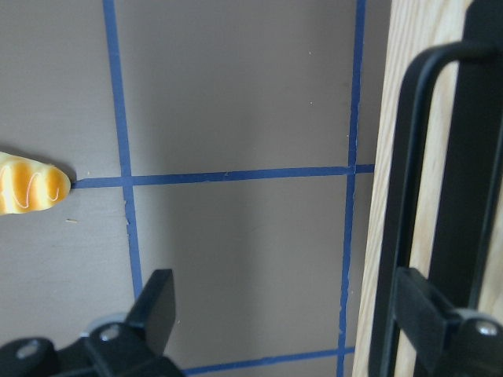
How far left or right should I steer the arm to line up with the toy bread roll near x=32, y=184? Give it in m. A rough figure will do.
Left 0.22 m

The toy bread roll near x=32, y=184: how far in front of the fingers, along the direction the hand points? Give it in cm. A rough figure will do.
17 cm

